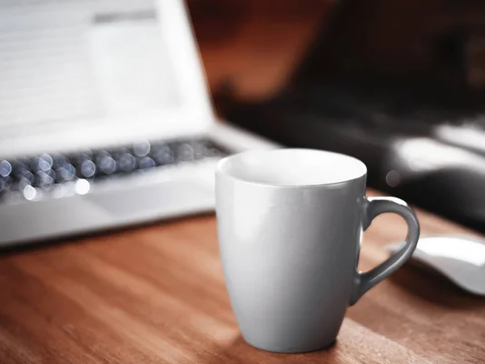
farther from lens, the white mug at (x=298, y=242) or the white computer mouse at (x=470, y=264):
white computer mouse
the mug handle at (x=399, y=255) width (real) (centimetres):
3
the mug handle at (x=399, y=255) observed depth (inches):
22
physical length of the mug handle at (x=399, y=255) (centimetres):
7
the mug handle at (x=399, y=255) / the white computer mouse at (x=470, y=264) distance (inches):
4
